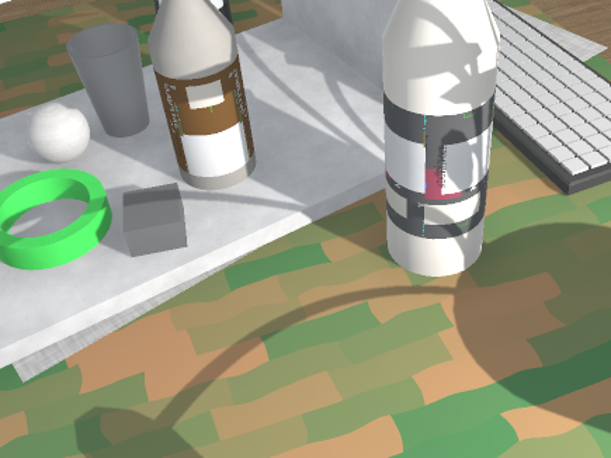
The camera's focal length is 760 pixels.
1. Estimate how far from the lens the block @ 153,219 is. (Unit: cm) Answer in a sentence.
It's roughly 60.4 centimeters from the lens.
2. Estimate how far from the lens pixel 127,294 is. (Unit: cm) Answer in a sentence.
It's roughly 59.0 centimeters from the lens.
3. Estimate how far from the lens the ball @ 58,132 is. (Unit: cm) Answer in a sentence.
It's roughly 68.1 centimeters from the lens.
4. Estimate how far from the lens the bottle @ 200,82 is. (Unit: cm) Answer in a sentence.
It's roughly 59.6 centimeters from the lens.
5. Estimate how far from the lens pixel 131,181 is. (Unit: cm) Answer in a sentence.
It's roughly 68.9 centimeters from the lens.
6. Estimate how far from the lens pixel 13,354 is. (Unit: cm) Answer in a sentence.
It's roughly 56.5 centimeters from the lens.
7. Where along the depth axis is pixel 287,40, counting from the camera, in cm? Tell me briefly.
85.7 centimeters from the camera.
